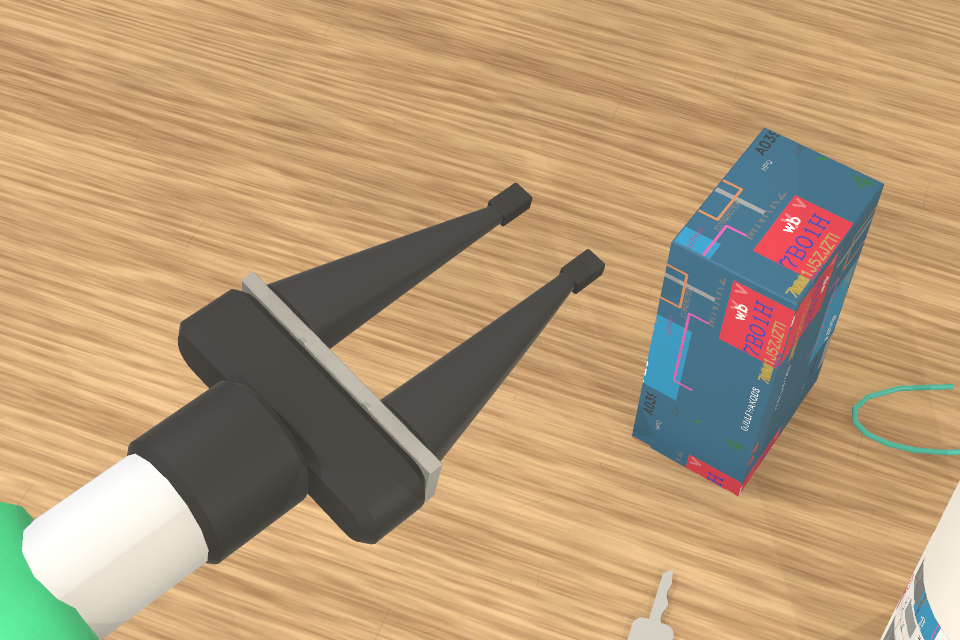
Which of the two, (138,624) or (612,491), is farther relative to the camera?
(612,491)

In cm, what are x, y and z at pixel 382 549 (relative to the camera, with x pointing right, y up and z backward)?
(-4.8, -11.3, -79.7)

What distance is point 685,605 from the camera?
78.4 centimetres

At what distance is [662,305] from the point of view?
0.758 m

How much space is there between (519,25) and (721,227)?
35.7 centimetres

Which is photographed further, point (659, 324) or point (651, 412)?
point (651, 412)

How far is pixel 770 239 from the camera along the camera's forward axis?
28.62 inches

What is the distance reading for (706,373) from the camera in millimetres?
772

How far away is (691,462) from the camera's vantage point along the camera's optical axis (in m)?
0.828

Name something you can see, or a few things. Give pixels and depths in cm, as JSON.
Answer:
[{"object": "box", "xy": [751, 307], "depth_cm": 72.2}]

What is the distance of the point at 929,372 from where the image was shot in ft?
2.889

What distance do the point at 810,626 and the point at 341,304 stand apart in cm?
32.4

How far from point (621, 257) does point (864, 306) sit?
0.139m

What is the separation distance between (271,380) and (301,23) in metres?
0.520

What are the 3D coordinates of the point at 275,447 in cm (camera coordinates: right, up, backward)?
(-6.8, -4.2, -53.9)

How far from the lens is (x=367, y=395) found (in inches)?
22.28

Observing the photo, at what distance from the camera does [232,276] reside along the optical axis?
2.959ft

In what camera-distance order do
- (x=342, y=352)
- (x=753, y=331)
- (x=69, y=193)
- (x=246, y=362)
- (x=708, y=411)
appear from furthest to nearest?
(x=69, y=193) → (x=342, y=352) → (x=708, y=411) → (x=753, y=331) → (x=246, y=362)
